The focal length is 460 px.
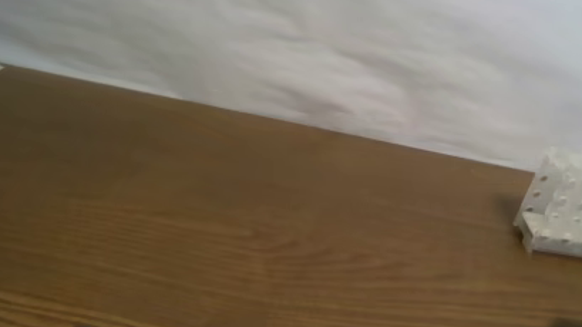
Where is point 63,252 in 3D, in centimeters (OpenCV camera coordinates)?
(-17.5, 6.9, 36.2)

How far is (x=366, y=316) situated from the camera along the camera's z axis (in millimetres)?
339

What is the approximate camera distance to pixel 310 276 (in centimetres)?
37.2

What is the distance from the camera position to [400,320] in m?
0.34

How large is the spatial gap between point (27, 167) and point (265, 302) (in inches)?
11.17

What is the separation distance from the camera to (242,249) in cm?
39.1

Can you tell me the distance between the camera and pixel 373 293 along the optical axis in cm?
36.2

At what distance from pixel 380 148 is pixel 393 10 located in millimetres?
173

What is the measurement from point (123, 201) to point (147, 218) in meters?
0.04

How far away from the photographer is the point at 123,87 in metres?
0.68

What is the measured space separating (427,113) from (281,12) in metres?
0.23

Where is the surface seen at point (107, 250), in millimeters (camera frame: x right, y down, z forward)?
(-144, 70, 370)

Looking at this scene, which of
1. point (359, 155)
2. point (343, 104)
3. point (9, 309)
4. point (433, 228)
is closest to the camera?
point (9, 309)

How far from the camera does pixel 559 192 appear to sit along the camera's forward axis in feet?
1.38

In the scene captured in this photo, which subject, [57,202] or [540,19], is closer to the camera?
[57,202]

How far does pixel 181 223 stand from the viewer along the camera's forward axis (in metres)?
0.41

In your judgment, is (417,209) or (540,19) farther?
(540,19)
